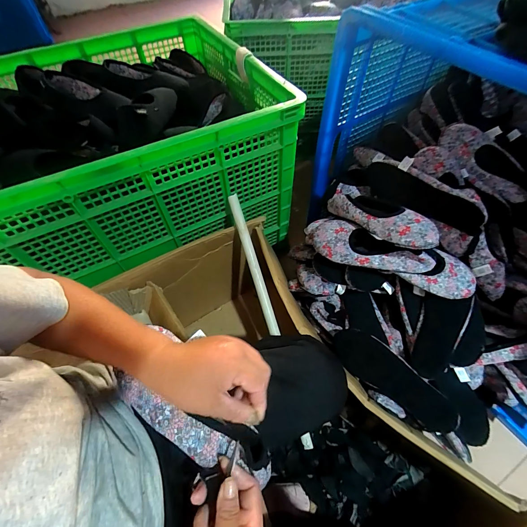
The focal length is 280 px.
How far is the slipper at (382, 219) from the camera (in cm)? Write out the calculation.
Edges: (330, 198), (438, 245)
Actual size parallel to the image plane ≈ 25.8 cm
Size in pixels = √((438 - 330)² + (245 - 198)²) = 118 px
Distance from the camera = focal length · actual size / size in pixels = 280 · 25.8 / 118 = 61.2 cm
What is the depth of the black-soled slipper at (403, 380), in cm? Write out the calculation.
Edges: (336, 333), (453, 431)
Actual size parallel to the image plane ≈ 32.1 cm
Size in pixels = √((453 - 336)² + (431 - 333)²) = 153 px
Distance from the camera = focal length · actual size / size in pixels = 280 · 32.1 / 153 = 58.7 cm
